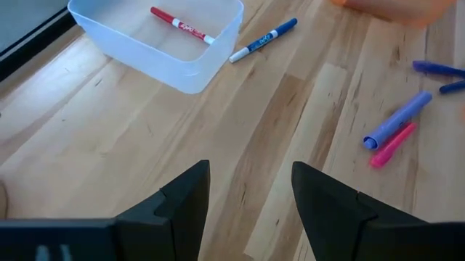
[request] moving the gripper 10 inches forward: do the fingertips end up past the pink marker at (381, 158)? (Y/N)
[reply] Y
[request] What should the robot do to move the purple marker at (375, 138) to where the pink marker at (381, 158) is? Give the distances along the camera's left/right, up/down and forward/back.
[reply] 0.2 inches right, 0.9 inches down and 0.2 inches back
